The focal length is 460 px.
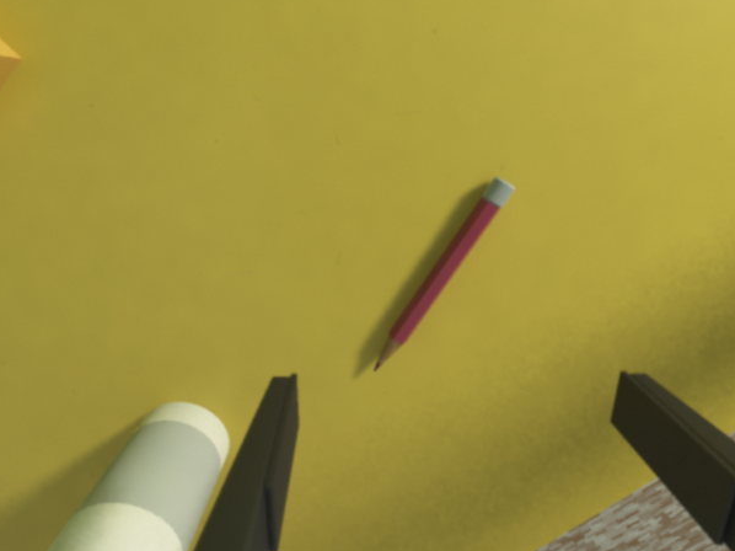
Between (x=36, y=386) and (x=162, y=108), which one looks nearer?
(x=162, y=108)

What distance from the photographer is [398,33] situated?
0.18 m

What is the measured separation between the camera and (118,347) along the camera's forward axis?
0.23 m

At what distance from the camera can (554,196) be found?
202 millimetres

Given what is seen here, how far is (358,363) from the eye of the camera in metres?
0.23

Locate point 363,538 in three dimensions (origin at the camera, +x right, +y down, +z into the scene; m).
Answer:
(-0.002, 0.152, 0.268)

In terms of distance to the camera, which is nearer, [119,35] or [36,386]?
[119,35]

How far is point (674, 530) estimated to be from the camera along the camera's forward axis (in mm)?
1492

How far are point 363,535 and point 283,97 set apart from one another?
0.24 m

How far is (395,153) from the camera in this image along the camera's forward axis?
19.6 centimetres

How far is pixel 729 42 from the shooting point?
181mm

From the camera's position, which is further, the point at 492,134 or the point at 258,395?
the point at 258,395

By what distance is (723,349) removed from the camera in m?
0.23

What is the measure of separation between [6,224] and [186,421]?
4.82 inches

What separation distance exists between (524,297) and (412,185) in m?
0.08

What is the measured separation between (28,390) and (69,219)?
0.323ft

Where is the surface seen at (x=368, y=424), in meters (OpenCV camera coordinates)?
(0.000, 0.079, 0.242)
